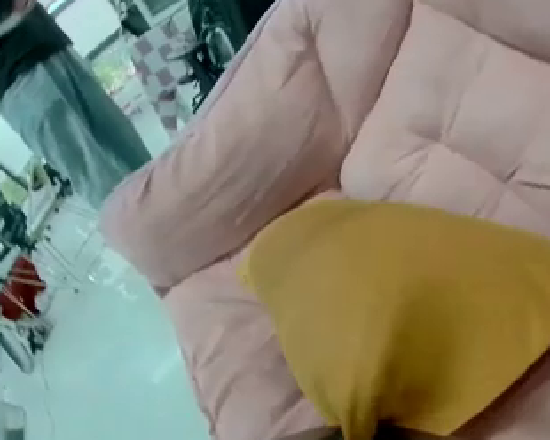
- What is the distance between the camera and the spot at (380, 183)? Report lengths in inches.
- about 14.2in
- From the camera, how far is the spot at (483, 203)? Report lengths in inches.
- about 9.4in
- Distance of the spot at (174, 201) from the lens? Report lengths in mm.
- about 395mm
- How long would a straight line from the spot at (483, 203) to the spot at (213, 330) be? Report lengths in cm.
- about 39.7cm
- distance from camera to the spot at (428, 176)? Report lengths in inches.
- about 12.1in
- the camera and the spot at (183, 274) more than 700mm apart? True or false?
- false
